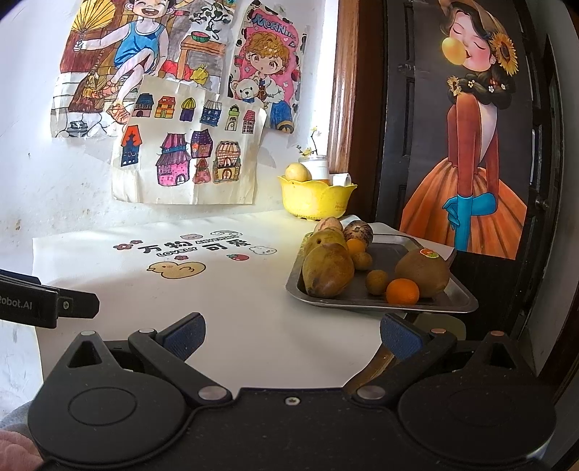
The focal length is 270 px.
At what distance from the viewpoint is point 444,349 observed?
0.070 metres

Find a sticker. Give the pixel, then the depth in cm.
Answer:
(429,253), 26.7 cm

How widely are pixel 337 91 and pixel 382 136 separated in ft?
0.842

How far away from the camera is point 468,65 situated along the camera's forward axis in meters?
0.724

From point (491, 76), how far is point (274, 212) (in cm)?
106.9

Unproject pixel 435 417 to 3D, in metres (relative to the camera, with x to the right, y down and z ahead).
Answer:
(0.030, 0.035, 0.043)

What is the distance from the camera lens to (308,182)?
615 mm

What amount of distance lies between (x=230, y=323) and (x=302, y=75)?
0.774 m

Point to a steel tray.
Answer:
(459,303)

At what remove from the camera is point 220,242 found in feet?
1.400

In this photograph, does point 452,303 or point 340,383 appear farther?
point 452,303

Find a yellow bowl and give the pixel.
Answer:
[315,198]

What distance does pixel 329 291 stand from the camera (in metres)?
0.243

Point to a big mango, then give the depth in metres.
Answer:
(327, 270), 0.245 metres

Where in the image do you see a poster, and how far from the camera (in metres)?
(466, 163), 0.839 metres

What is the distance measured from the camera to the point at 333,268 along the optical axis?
0.810ft

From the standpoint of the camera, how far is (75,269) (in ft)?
0.820

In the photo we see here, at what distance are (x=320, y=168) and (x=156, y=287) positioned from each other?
0.520 meters

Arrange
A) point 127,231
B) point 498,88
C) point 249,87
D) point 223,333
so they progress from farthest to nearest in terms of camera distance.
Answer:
point 498,88 > point 249,87 > point 127,231 > point 223,333

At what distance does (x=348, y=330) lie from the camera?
217 mm

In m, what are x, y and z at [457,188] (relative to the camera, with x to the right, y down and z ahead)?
(0.626, -0.234, 0.872)

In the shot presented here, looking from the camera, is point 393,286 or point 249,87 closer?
point 393,286

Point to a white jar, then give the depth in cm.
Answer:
(318,167), 65.7 cm
